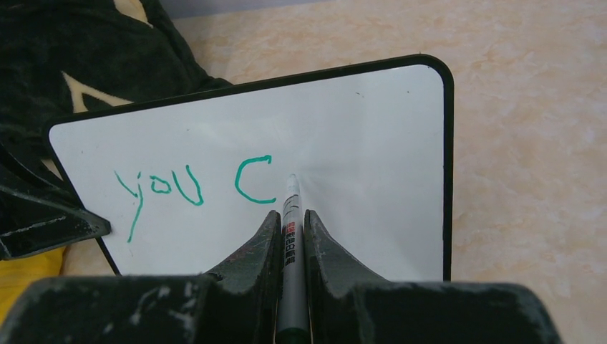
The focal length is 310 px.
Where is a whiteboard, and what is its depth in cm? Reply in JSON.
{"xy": [201, 152], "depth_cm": 22.5}
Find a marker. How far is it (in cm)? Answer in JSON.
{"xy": [293, 318], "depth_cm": 7.5}
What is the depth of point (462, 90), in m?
0.396
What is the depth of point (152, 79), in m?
0.411
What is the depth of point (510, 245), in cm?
29.9
